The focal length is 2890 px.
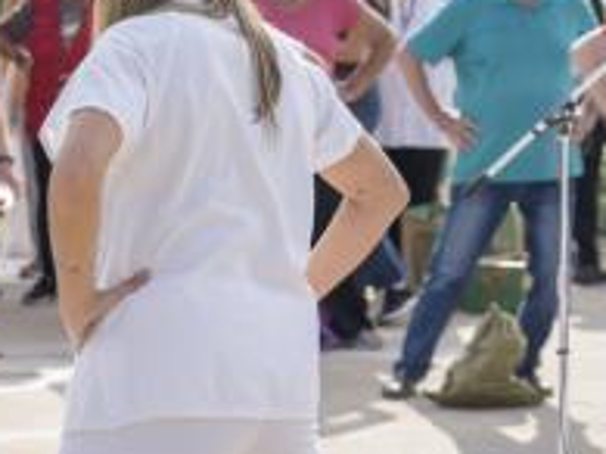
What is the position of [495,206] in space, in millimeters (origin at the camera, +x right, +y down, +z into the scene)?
(707, -75, 10678)

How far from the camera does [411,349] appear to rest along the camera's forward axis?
10786 mm

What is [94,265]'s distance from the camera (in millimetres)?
4995

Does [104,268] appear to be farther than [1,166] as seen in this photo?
No

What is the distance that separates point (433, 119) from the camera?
416 inches

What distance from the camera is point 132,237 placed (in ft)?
16.5

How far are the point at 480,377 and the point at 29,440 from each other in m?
1.65

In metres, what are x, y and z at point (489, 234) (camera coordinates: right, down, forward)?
(0.68, 0.03, 10.63)

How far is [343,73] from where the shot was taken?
40.5 feet

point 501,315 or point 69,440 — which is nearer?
point 69,440

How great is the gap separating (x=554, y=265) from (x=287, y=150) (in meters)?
5.78

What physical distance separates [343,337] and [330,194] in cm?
61

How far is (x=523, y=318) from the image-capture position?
10815mm

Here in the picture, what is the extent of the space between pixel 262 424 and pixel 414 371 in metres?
5.81

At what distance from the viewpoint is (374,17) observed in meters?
11.3

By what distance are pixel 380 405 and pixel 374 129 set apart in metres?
2.31

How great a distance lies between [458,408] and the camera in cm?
1053

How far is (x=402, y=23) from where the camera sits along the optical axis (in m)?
13.2

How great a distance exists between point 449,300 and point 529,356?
1.18ft

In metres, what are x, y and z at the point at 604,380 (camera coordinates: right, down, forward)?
(1.18, 0.60, 11.41)
